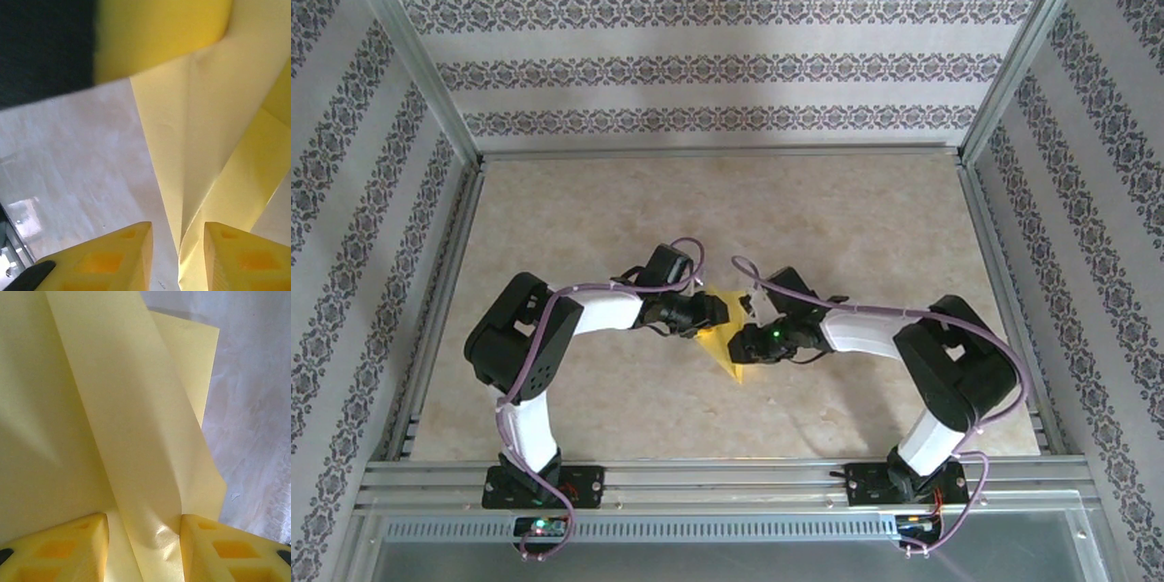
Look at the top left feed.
**Please report the distance between the lens and the paper near 229,124. Report lengths in inches. Roughly is fine. Leave out the unit.**
4

**You're trying to reach the paper near 229,124. Move left or right?**
right

**In image space from the wrist cam, does the gripper go up or down toward the paper near 229,124?**
up

